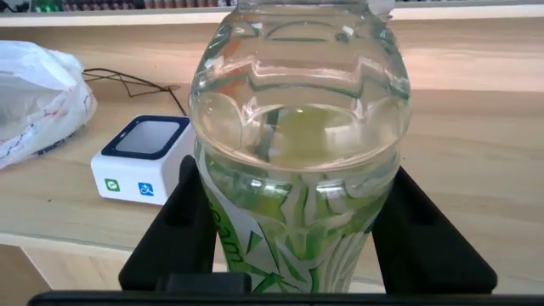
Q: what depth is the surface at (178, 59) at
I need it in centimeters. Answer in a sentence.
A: That's 69.7 centimeters.
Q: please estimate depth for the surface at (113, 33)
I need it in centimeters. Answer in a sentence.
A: It's 69.4 centimeters away.
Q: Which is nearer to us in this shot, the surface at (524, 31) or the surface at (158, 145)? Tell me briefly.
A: Going with the surface at (158, 145).
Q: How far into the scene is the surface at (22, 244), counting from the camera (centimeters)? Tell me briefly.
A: About 31.5 centimeters from the camera.
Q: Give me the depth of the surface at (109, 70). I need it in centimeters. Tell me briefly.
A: Around 69.1 centimeters.
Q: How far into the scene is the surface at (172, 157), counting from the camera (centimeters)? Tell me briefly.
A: Maybe 33.4 centimeters.
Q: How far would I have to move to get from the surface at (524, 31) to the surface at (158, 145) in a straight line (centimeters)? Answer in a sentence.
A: It comes to 65.9 centimeters.
